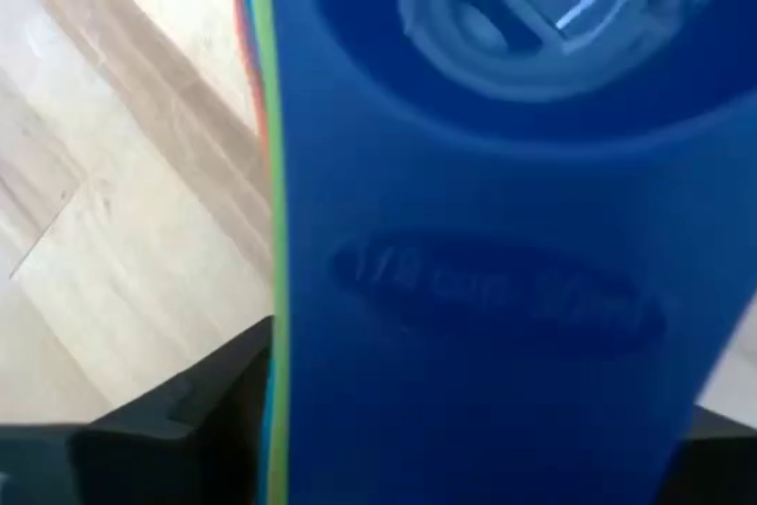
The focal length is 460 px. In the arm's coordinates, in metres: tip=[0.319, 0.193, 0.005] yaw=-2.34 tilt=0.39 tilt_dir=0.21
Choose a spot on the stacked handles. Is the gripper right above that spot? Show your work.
Stacked handles: pixel (304, 349)
Spot straight below the gripper: (379, 332)
Gap right in the picture ≈ 0.004 m
Gap up in the picture ≈ 0.015 m, after correcting for the viewing angle (in raw pixels, the point is below the landing spot)
Picture right, in the arm's axes = (cos(yaw), sin(yaw)) = (cos(-2.34), sin(-2.34)) = (-0.696, -0.718)
Picture up, in the arm's axes = (-sin(yaw), cos(yaw)) = (0.718, -0.696)
Move = gap right · picture right + gap up · picture up = 0.004 · (-0.696, -0.718) + 0.015 · (0.718, -0.696) = (0.008, -0.013) m
Goal = tip + move = (0.319, 0.193) + (0.008, -0.013) = (0.327, 0.180) m
Length of the move = √(0.008² + (-0.013)²) = 0.015 m
Lined up (within 0.02 m)? 0.015 < 0.02, so yes
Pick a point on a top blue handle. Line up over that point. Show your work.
Top blue handle: pixel (474, 293)
Spot straight below the gripper: (379, 332)
Gap right in the picture ≈ 0.022 m
Gap up in the picture ≈ 0.023 m
Picture right, in the arm's axes = (cos(yaw), sin(yaw)) = (cos(-2.34), sin(-2.34)) = (-0.696, -0.718)
Picture up, in the arm's axes = (-sin(yaw), cos(yaw)) = (0.718, -0.696)
Move = gap right · picture right + gap up · picture up = 0.022 · (-0.696, -0.718) + 0.023 · (0.718, -0.696) = (0.001, -0.032) m
Goal = tip + move = (0.319, 0.193) + (0.001, -0.032) = (0.320, 0.161) m
Length of the move = √(0.001² + (-0.032)²) = 0.032 m
Lined up already (within 0.02 m)? 0.032 ≥ 0.02, so no
